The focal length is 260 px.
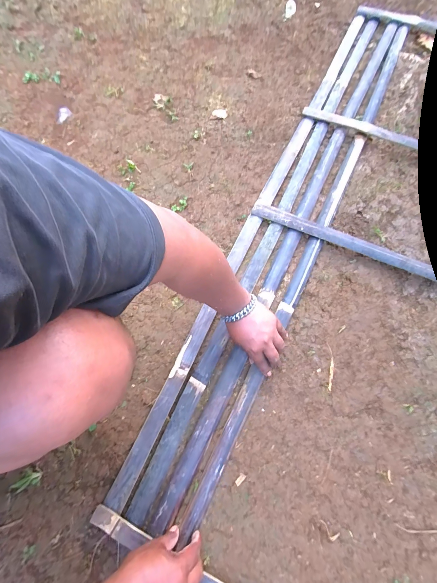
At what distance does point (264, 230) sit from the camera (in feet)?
2.007

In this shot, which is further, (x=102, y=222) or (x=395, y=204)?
(x=395, y=204)

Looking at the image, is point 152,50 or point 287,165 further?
point 152,50

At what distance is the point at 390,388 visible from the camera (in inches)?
20.01

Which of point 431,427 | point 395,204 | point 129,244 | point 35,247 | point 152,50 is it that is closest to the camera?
point 35,247

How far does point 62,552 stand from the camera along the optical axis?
44.1 cm

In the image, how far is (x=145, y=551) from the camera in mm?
374

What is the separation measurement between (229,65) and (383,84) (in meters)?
0.440

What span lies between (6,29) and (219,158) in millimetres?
851

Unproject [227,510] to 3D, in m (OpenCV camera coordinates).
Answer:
(0.016, 0.382, 0.455)

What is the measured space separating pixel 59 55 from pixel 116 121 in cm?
35.3

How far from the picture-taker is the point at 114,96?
0.753 meters

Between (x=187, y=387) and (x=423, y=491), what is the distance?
45.6 centimetres

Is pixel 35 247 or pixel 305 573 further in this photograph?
pixel 305 573

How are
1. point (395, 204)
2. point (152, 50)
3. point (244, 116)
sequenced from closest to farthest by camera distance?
point (395, 204)
point (244, 116)
point (152, 50)

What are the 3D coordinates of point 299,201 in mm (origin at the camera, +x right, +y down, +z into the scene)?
(195, -218, 629)

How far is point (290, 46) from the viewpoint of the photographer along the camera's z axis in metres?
0.789

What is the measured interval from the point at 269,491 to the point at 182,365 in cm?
27.2

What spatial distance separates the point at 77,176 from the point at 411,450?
654 mm

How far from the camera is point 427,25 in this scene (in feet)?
2.577

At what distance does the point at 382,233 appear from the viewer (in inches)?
23.47

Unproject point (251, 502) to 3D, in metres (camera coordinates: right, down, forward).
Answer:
(0.058, 0.373, 0.461)

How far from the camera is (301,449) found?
19.14 inches
